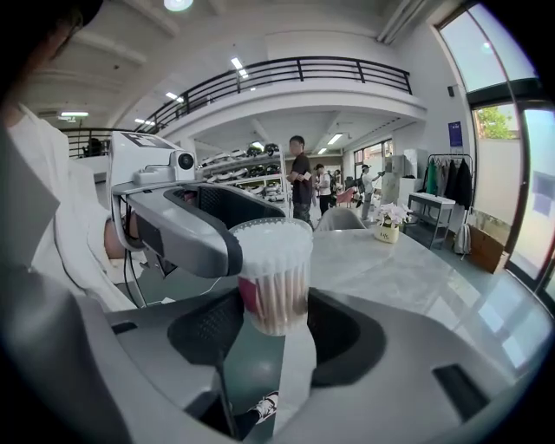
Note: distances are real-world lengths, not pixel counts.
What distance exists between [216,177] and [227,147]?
7.676ft

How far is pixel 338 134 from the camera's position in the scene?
3071 millimetres

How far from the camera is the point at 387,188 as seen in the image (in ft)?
9.17

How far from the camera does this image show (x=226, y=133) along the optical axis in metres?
3.08

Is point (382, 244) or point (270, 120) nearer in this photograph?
point (382, 244)

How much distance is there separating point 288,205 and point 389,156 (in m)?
2.73

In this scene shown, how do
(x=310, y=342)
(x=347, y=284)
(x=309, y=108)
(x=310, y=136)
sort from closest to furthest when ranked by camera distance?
(x=310, y=342) < (x=347, y=284) < (x=309, y=108) < (x=310, y=136)

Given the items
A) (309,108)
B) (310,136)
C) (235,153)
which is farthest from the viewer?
(310,136)

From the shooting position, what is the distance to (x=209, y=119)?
1994mm

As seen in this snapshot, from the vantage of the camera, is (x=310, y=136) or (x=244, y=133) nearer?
(x=244, y=133)

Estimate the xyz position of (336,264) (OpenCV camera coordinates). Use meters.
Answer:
(0.223, 0.148, 0.458)

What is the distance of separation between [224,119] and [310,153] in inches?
157.30

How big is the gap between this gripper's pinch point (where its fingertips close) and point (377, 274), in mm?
450

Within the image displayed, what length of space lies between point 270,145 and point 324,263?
8.024 ft

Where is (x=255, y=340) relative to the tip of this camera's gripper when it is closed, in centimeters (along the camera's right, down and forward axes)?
(-4.2, 20.9, 13.4)

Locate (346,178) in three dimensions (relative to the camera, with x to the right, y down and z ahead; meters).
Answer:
(3.040, -2.072, 5.145)

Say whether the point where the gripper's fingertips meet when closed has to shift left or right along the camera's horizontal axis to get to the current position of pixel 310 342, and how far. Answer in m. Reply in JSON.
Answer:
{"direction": "right", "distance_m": 0.080}

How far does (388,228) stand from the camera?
510 mm

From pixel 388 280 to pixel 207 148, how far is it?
4896 millimetres

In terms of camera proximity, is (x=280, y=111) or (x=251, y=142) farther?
(x=251, y=142)

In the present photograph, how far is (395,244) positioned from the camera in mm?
497

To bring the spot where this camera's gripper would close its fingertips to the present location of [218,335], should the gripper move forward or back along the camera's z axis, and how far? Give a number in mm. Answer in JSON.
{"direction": "back", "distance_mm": 25}

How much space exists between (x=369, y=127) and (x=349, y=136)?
760 millimetres

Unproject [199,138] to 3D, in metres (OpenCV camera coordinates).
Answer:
(-2.149, -2.419, 2.917)

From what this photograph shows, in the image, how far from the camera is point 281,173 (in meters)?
2.35

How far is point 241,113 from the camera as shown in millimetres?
1914

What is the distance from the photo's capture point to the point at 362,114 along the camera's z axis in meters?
2.29
